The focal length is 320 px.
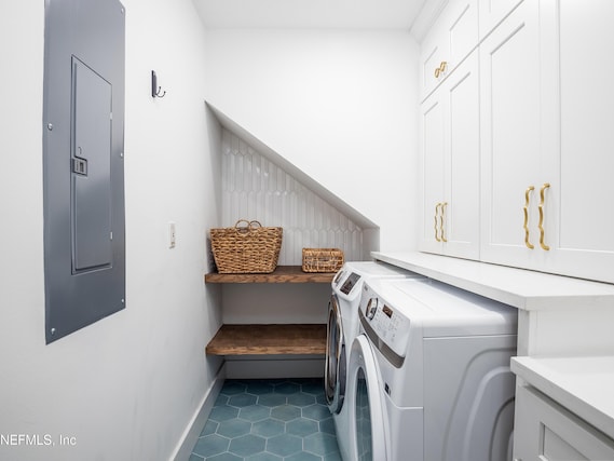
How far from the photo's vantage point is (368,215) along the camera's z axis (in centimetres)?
203

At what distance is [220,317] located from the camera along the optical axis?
7.84ft

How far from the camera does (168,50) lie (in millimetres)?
1387

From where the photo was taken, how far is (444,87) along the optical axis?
1671mm

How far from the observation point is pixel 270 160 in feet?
7.77

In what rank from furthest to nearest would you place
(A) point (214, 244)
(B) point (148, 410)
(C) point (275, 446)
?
1. (A) point (214, 244)
2. (C) point (275, 446)
3. (B) point (148, 410)

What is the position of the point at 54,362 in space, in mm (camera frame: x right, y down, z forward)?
(-559, 291, 706)

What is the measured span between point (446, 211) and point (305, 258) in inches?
34.2

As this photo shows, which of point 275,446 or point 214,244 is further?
point 214,244

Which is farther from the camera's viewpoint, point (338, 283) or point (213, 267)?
point (213, 267)

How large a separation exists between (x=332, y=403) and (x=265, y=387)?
818 mm

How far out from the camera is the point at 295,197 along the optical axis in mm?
2419

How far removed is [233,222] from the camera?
7.84 ft

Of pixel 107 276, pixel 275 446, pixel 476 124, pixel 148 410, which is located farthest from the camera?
pixel 275 446

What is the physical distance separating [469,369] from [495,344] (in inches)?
3.6

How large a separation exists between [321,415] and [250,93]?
6.49 feet

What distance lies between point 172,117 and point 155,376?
3.53ft

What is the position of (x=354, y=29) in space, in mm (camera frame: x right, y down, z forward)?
(292, -1237, 1994)

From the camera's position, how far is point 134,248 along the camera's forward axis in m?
1.08

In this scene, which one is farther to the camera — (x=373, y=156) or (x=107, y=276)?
(x=373, y=156)

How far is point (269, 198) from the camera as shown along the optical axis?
2400 mm

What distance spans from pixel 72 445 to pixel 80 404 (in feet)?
0.29

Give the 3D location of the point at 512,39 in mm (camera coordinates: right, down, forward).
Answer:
(731, -682, 1164)
